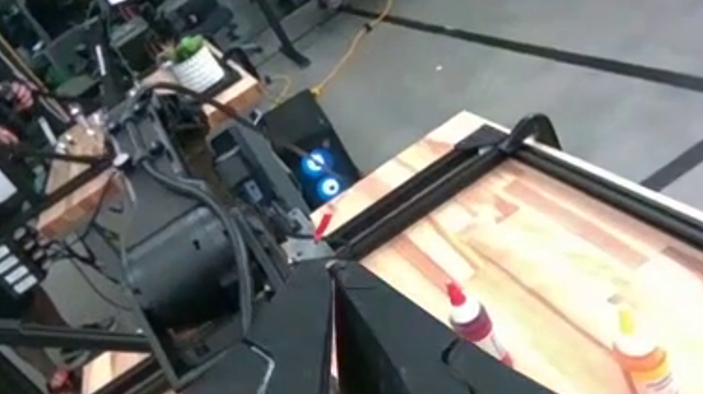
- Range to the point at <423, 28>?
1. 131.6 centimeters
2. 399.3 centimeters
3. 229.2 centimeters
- 2
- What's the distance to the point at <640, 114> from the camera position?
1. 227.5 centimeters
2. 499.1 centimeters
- 1
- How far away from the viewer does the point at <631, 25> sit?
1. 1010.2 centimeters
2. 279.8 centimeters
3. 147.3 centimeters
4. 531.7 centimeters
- 2
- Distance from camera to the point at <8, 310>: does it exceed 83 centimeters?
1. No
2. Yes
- 2
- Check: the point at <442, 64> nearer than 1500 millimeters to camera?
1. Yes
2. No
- 2
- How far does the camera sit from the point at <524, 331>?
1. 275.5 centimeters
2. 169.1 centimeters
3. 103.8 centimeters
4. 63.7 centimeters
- 4
